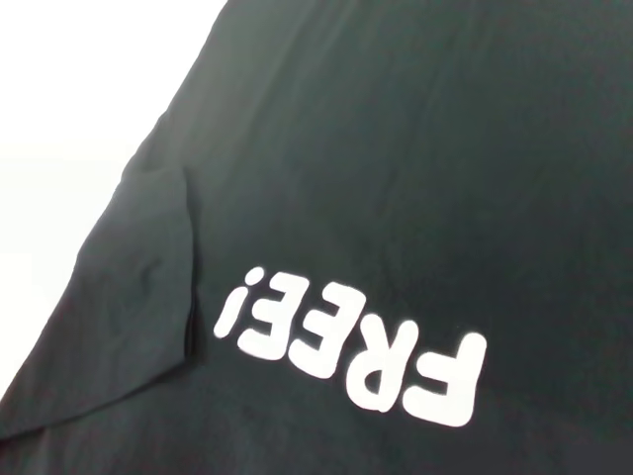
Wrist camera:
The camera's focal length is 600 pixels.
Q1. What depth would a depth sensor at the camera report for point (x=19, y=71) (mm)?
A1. ~733 millimeters

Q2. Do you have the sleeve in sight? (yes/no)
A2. Yes

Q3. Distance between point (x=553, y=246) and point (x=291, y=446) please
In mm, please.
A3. ~172 millimeters

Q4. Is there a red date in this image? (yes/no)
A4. No

